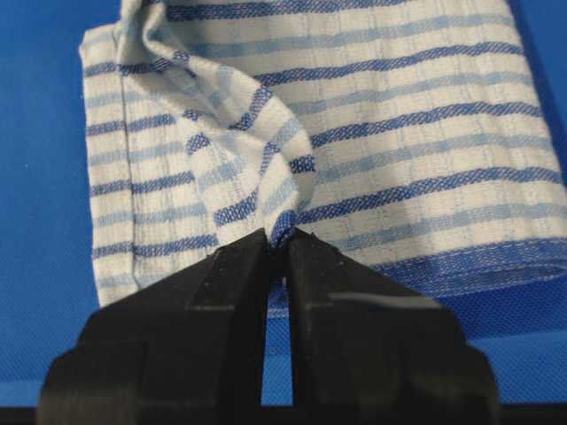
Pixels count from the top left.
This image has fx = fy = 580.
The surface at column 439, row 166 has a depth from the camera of 203 millimetres.
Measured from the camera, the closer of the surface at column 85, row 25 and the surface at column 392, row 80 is the surface at column 392, row 80.
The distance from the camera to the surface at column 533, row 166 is 201 millimetres.
